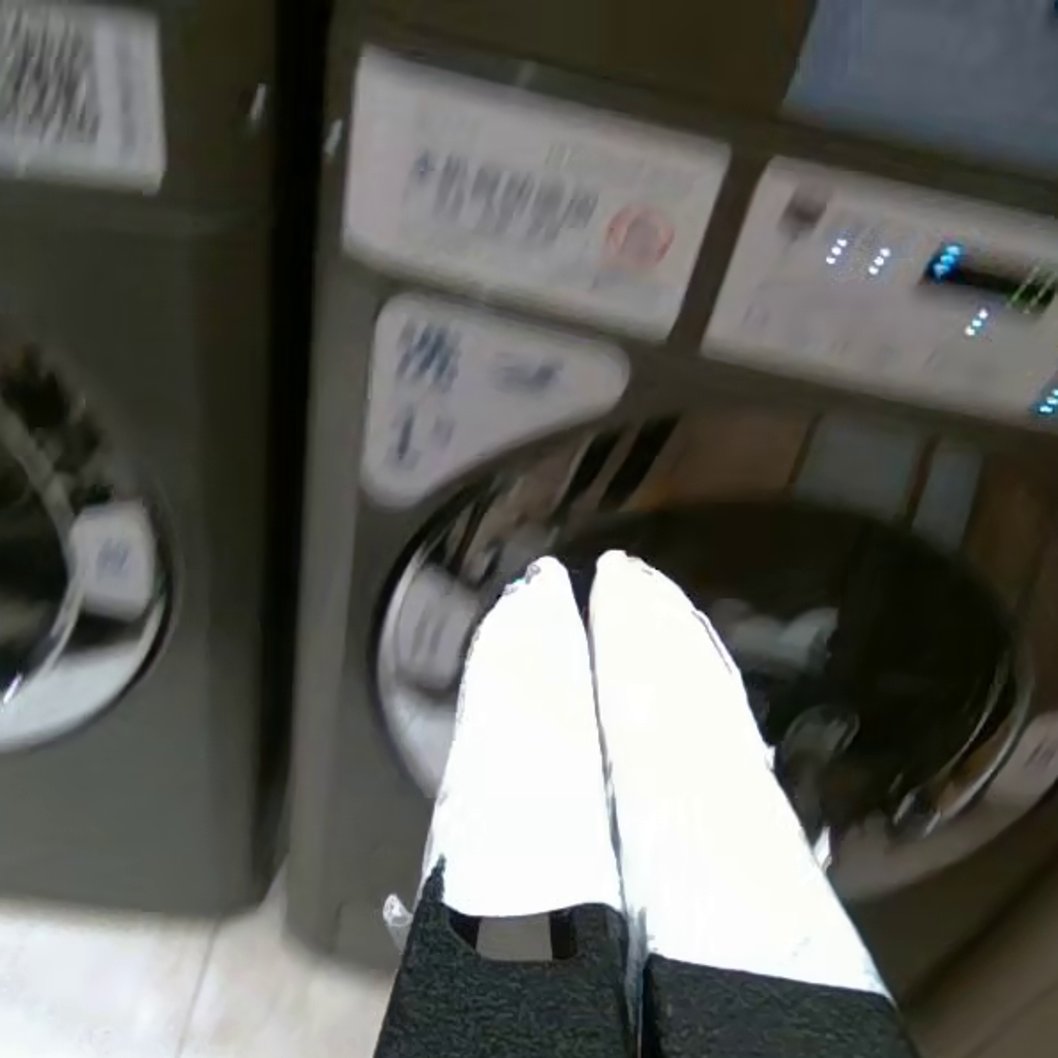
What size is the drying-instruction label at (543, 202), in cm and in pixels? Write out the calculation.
Physical size ≈ 19.0 cm
Edge pixels: (350, 150), (701, 245)
Apparent size = √((701 − 350)² + (245 − 150)²) = 364 px
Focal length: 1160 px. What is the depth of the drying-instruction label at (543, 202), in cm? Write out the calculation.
Distance = focal length × physical size / apparent size = 1160 × 19.0 / 364 = 60.5 cm
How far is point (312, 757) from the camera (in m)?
1.02
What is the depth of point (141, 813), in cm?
111.8
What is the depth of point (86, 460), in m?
0.80
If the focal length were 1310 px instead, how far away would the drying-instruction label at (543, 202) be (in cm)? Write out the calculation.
Distance = focal length × physical size / apparent size = 1310 × 19.0 / 364 = 68.4 cm
